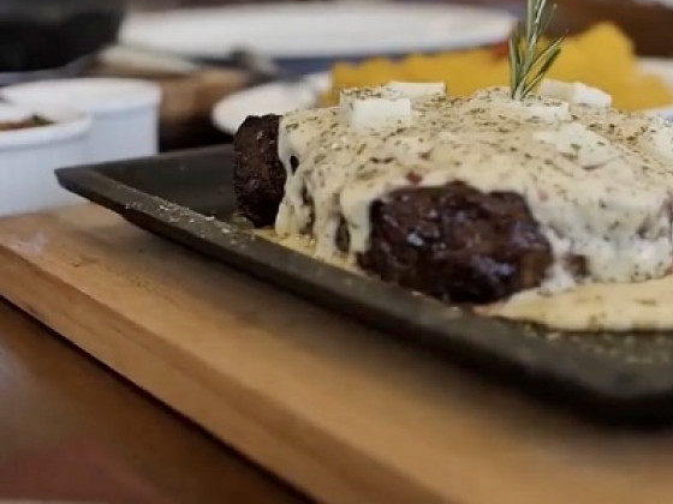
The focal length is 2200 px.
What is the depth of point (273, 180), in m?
0.732
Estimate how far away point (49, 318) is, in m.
0.725
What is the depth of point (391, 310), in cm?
61.5
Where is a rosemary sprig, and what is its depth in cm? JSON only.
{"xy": [531, 36], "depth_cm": 77.4}
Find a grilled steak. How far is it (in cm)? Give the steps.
Pixel: (414, 228)
Edges: (233, 166), (546, 271)
Size in pixels = √((546 - 233)² + (271 - 166)²) = 330 px
True size ≈ 9.6 cm
Depth = focal length · true size / size in pixels = 2200 · 9.6 / 330 = 64.0 cm
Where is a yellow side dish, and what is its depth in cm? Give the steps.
Pixel: (492, 70)
Edges: (331, 70), (662, 79)
Size in pixels = √((662 - 331)² + (79 - 70)²) = 331 px
True size ≈ 14.4 cm
Depth = focal length · true size / size in pixels = 2200 · 14.4 / 331 = 95.7 cm
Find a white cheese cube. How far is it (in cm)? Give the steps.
Pixel: (579, 145)
Edges: (537, 132), (617, 156)
Size in pixels = √((617 - 537)² + (156 - 132)²) = 84 px
True size ≈ 2.5 cm
Depth = focal length · true size / size in pixels = 2200 · 2.5 / 84 = 65.5 cm
